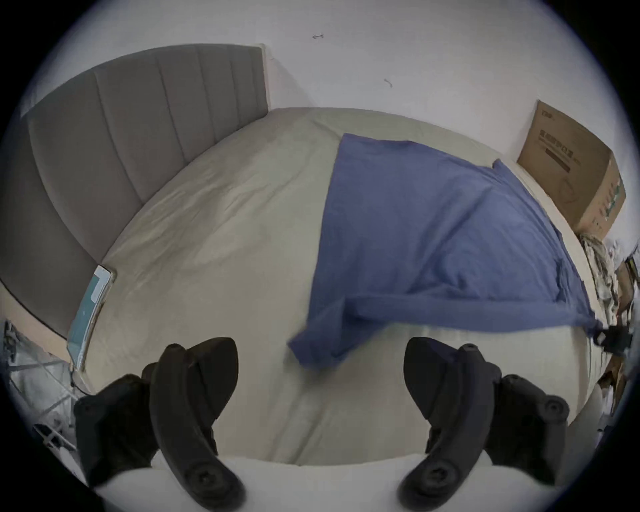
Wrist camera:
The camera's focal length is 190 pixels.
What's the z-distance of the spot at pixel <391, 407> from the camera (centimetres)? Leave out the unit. 10.2
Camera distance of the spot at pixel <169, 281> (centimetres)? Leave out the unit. 16.7
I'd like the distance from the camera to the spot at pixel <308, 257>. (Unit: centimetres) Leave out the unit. 18.5
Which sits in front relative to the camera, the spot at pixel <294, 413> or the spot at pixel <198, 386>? spot at pixel <198, 386>
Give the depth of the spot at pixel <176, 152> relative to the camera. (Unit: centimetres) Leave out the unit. 32.3
